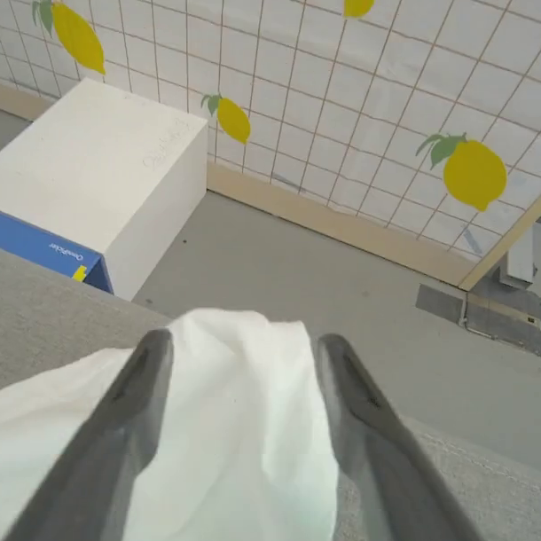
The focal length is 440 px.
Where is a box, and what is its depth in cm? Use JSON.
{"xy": [89, 191], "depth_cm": 56.5}
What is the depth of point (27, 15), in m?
0.639
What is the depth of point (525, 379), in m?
0.625
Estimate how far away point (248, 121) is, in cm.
62.7
